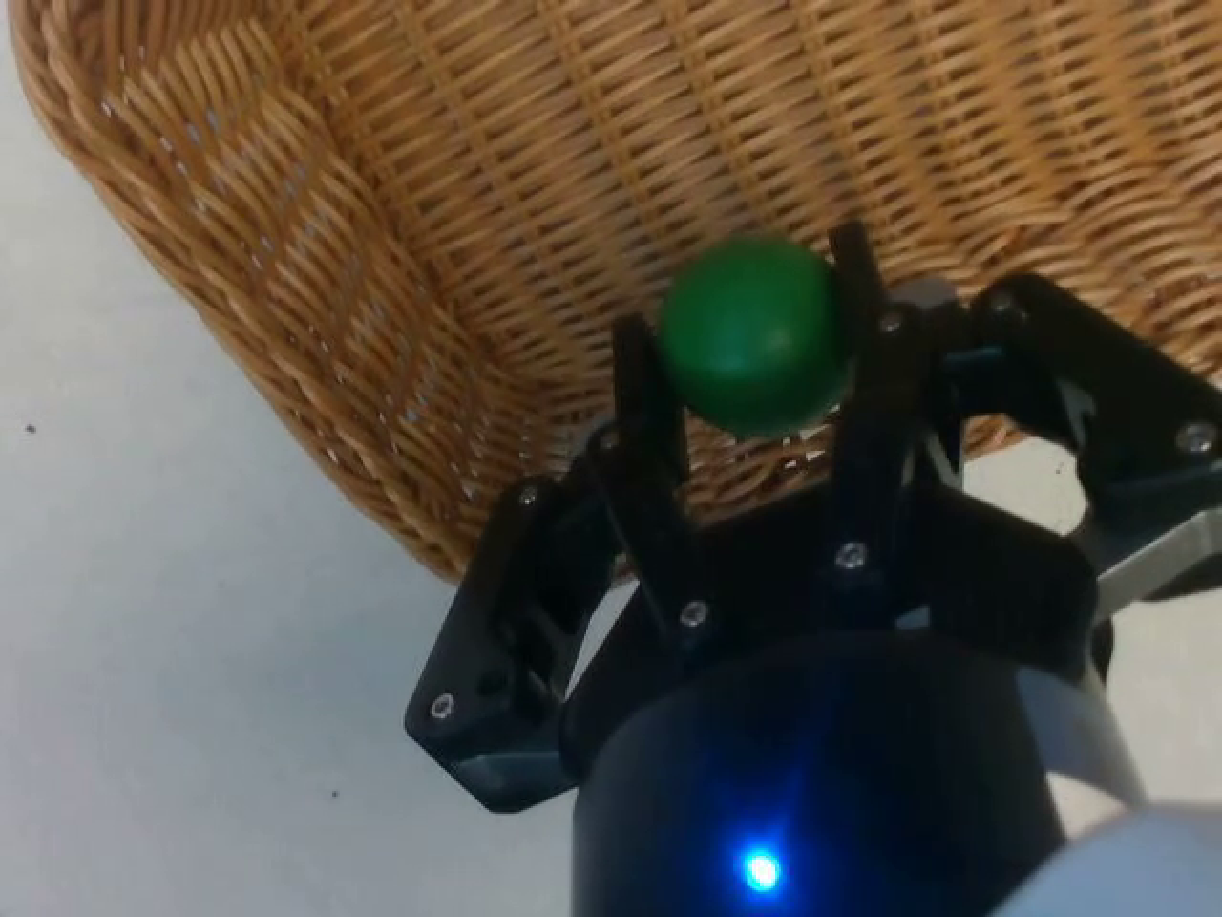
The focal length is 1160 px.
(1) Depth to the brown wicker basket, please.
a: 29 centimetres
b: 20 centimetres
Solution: a
